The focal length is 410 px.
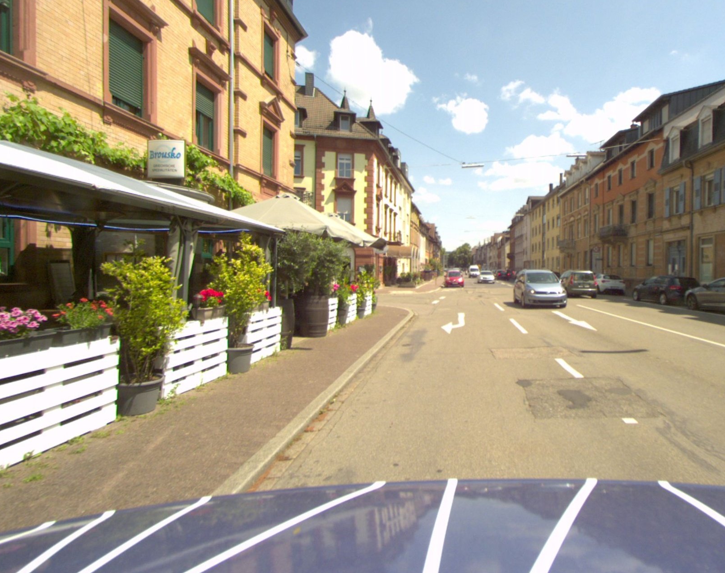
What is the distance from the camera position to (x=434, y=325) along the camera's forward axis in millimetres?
12778

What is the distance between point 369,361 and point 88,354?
175 inches

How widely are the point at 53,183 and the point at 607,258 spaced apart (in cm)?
3719

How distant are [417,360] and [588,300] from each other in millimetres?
16065

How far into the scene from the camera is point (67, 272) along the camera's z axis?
26.8ft

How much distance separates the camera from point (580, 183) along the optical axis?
38.8 meters

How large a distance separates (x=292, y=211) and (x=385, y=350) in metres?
4.46

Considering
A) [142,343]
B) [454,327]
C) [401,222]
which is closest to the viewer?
[142,343]

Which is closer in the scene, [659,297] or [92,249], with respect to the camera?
[92,249]

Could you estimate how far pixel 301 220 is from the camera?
10632mm

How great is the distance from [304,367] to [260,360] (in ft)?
2.38

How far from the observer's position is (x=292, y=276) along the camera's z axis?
7966 millimetres

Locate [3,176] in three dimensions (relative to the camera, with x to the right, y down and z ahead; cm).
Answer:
(-277, -89, 400)

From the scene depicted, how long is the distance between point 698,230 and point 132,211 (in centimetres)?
2537

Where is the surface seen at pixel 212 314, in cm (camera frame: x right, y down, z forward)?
(-182, 35, 587)

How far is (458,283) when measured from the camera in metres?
36.7

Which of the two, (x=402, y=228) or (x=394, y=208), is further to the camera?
(x=402, y=228)

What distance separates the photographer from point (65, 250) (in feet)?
26.1

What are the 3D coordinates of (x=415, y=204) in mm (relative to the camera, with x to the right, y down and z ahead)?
(7667, -11244, 56014)

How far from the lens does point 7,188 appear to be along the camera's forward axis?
11.7 ft

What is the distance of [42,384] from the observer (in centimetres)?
394

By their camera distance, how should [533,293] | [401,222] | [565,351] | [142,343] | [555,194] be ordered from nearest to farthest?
1. [142,343]
2. [565,351]
3. [533,293]
4. [401,222]
5. [555,194]

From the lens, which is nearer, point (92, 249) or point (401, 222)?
point (92, 249)
